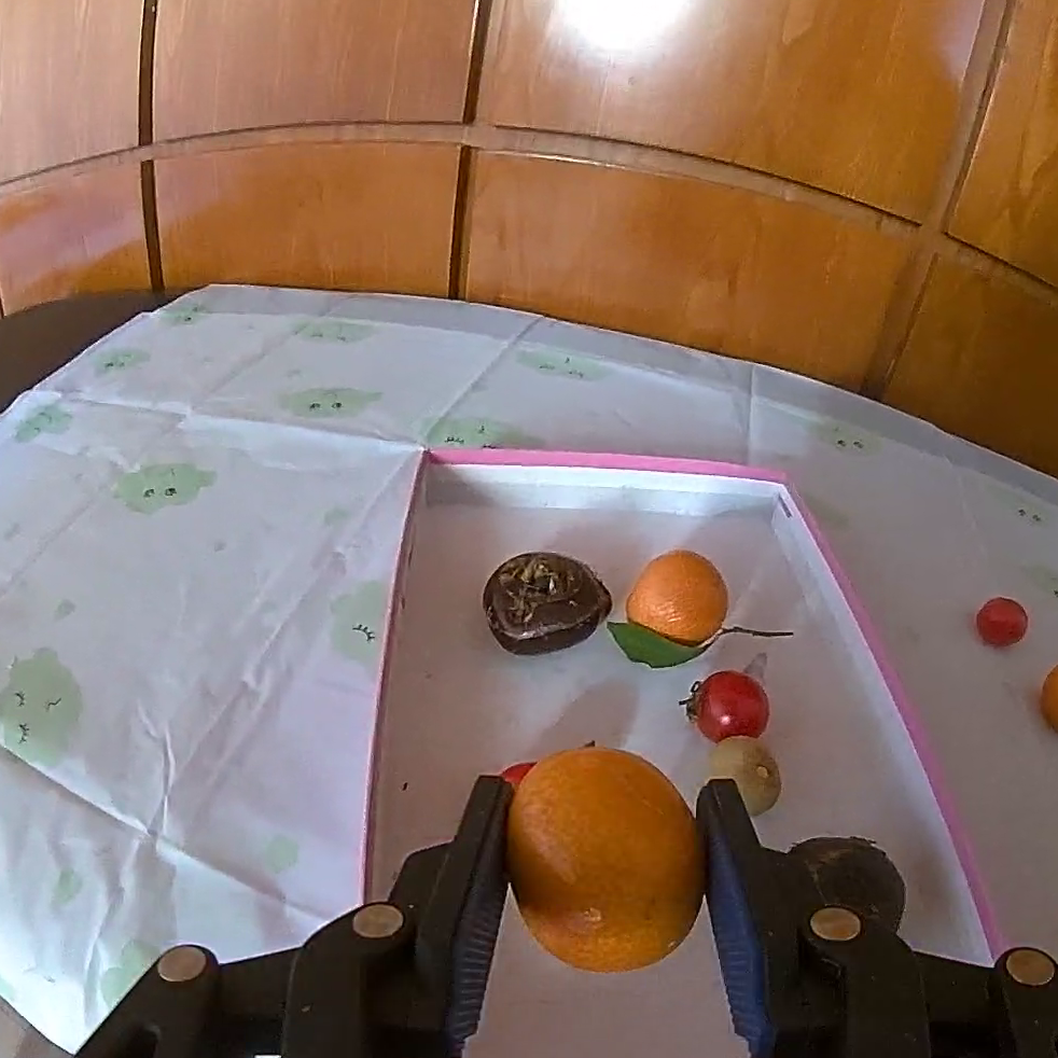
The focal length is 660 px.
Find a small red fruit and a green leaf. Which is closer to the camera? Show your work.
Small red fruit: pixel (729, 704), depth ≈ 23.2 cm
Green leaf: pixel (640, 644), depth ≈ 25.9 cm
Compare the depths: 23.2 < 25.9
Answer: small red fruit
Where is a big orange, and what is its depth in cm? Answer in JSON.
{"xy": [604, 849], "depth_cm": 9.8}
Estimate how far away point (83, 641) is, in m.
0.229
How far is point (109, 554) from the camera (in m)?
0.267
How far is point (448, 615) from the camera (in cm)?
26.8
